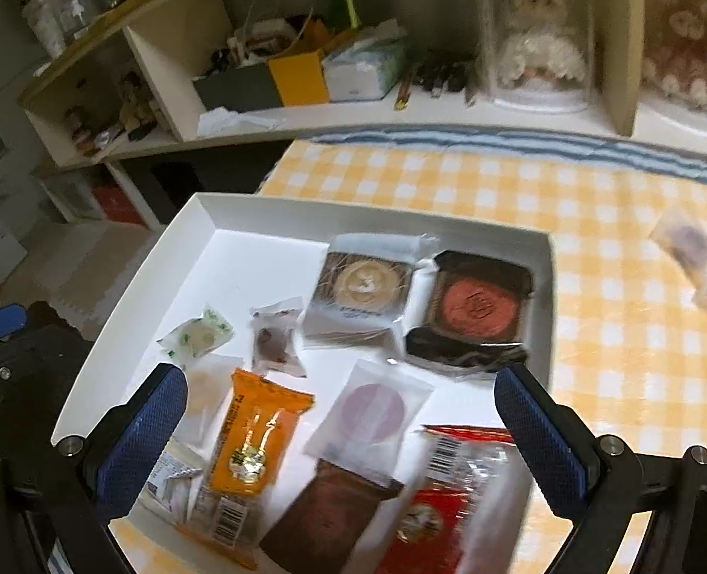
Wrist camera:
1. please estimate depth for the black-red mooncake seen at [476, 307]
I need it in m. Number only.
0.230
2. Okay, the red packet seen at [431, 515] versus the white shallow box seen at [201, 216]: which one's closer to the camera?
red packet
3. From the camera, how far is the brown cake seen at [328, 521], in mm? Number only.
190
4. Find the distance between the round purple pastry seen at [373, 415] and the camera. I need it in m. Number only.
0.223
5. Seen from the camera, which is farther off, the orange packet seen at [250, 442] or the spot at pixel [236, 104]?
spot at pixel [236, 104]
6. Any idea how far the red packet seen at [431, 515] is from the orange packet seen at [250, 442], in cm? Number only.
11.4
